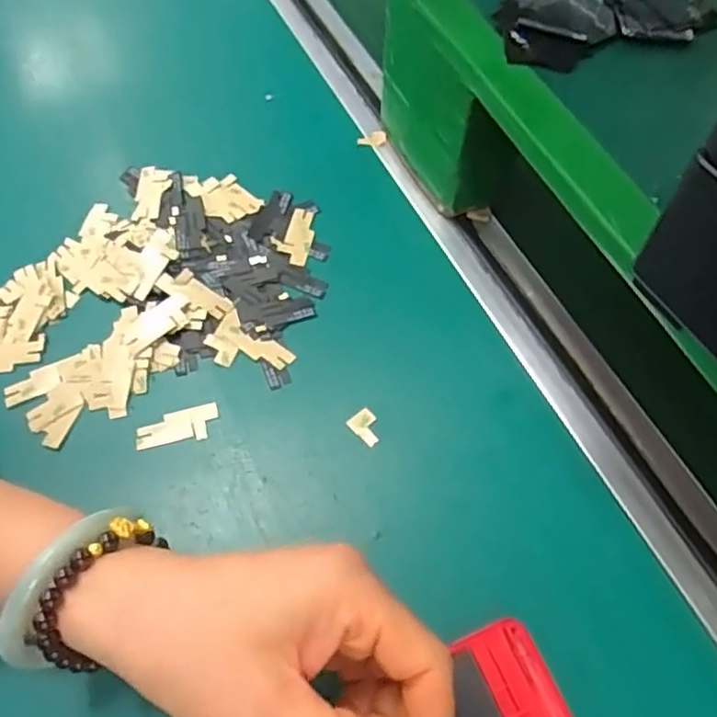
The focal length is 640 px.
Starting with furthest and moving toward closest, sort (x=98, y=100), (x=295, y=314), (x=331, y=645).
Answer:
(x=98, y=100), (x=295, y=314), (x=331, y=645)

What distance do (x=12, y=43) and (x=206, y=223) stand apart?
0.648 meters

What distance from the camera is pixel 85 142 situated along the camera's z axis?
99.0 centimetres

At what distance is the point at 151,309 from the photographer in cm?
34.1

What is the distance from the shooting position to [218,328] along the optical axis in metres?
0.341

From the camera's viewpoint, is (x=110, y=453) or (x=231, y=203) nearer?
(x=110, y=453)

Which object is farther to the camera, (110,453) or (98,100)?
(98,100)

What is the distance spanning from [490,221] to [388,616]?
25.8 cm

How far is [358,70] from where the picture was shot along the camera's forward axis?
0.454 meters

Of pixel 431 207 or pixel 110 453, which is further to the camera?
pixel 431 207

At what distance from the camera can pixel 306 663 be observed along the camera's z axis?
19.4 centimetres

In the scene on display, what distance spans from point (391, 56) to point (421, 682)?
0.318m

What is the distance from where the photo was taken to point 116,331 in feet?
1.098

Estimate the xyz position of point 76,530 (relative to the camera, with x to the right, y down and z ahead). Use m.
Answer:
(-0.095, 0.058, 0.218)

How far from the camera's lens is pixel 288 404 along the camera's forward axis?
331mm

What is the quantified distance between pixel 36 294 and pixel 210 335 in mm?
101

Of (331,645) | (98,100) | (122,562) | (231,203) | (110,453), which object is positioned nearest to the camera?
(331,645)

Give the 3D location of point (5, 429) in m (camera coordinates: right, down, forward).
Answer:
(-0.175, 0.035, 0.318)

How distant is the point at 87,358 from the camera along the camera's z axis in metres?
0.332

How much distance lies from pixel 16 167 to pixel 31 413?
2.807ft

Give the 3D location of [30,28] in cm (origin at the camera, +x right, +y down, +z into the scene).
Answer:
(-40.6, -40.8, 79.5)

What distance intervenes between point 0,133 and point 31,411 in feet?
2.706

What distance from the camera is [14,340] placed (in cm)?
34.1
